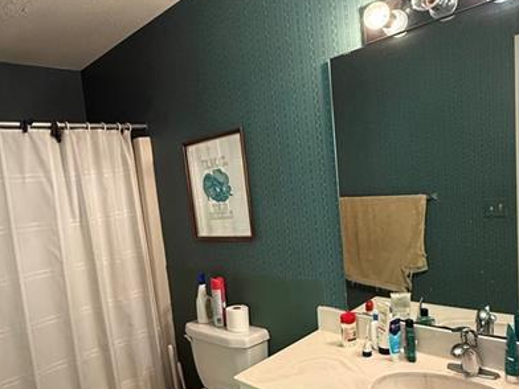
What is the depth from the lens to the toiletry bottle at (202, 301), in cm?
219.7
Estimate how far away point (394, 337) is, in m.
1.431
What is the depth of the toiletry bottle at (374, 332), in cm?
151.3
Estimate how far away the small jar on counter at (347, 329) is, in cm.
157.4
